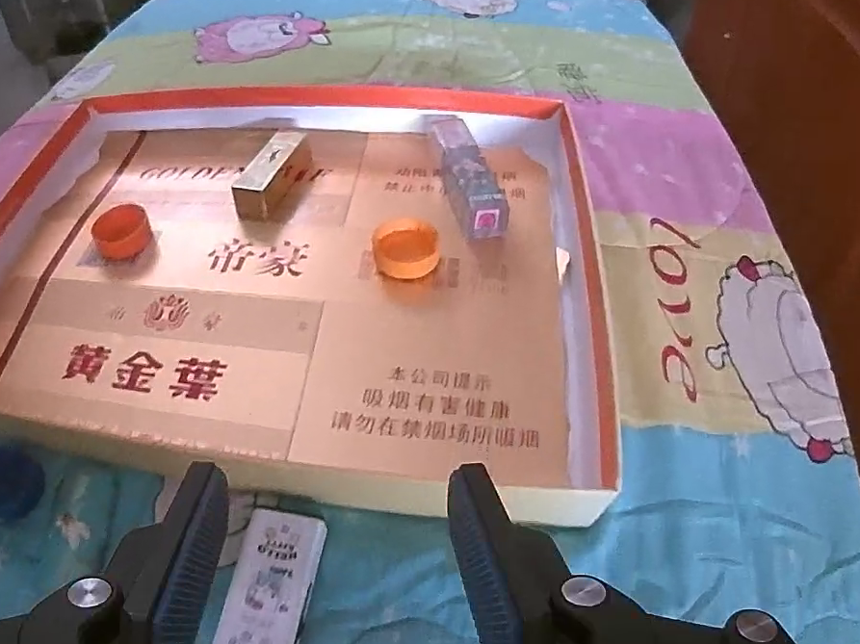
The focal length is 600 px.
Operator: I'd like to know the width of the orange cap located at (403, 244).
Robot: About 0.029 metres.
